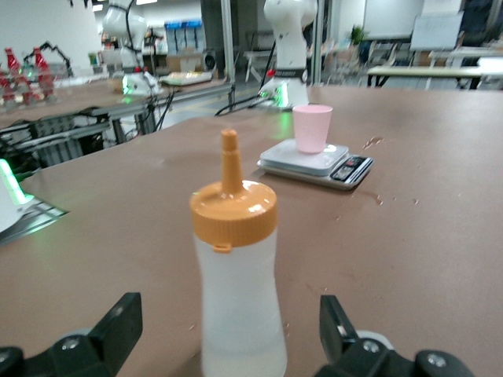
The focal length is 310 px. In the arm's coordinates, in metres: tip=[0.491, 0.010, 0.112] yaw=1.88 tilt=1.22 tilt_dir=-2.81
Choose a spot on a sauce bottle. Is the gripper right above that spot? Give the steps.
Sauce bottle: pixel (237, 278)
Spot straight below the gripper: below the image
Error right in the image ≈ 0.001 m
Error up in the image ≈ 0.020 m
Image right, in the arm's axes = (cos(yaw), sin(yaw)) = (cos(1.88), sin(1.88)) = (-0.304, 0.953)
Image up, in the arm's axes = (-sin(yaw), cos(yaw)) = (-0.953, -0.304)
Move = error right · image right + error up · image up = 0.001 · (-0.304, 0.953) + 0.020 · (-0.953, -0.304) = (-0.019, -0.005) m
Target = tip + move = (0.491, 0.010) + (-0.019, -0.005) = (0.472, 0.005) m
Distance to move = √((-0.019)² + (-0.005)²) = 0.01965 m
Lined up (within 0.02 m)? 0.01965 < 0.02, so yes
